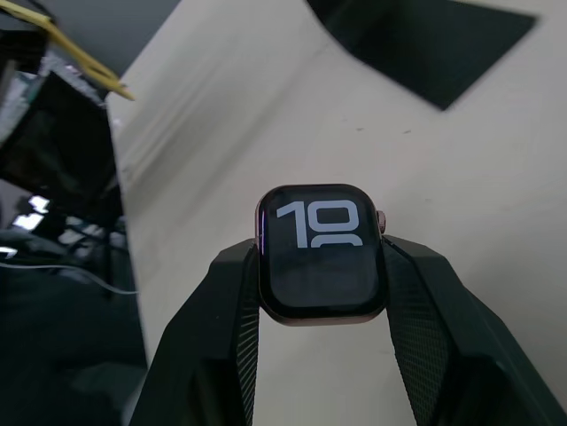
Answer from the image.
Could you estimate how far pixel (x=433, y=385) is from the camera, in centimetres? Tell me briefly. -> Estimated at 6.3 cm.
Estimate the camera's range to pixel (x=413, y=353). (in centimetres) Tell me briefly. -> Around 7.4 cm.
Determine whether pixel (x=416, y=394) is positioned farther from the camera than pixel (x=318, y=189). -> No.
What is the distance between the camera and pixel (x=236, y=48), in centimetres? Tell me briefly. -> Close to 36.6 cm.
